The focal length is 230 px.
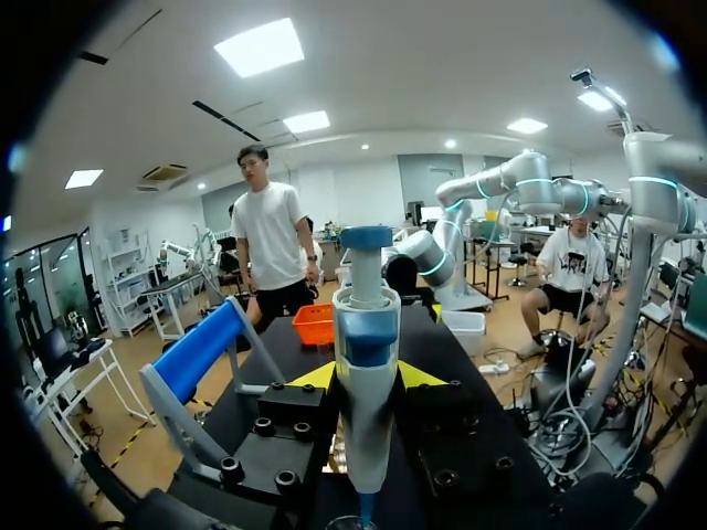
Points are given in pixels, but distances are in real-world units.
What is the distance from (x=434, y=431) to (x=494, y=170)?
80.3cm

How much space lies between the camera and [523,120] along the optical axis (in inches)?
101.24

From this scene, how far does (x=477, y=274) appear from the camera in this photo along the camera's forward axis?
145.68 inches

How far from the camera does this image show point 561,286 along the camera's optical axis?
132.9 centimetres

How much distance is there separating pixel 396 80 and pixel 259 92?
1467 mm

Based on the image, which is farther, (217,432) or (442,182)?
(442,182)

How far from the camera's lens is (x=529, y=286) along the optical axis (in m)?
2.855

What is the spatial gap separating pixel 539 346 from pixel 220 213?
6.995m

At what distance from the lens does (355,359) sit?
80mm

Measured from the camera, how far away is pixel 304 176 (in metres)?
5.081

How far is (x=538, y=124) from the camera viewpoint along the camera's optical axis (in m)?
2.512

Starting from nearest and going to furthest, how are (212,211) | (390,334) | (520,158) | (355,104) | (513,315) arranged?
(390,334) → (520,158) → (513,315) → (355,104) → (212,211)

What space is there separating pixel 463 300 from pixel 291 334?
217.3 centimetres

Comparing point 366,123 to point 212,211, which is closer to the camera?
point 366,123

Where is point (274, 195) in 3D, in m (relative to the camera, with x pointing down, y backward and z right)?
(-0.469, -1.239, -0.525)

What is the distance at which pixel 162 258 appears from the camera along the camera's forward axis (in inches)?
80.05

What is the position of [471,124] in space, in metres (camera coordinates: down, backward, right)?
(-2.688, -3.186, 1.873)

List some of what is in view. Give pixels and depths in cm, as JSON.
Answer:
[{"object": "pipette", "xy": [366, 354], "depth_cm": 8.0}]
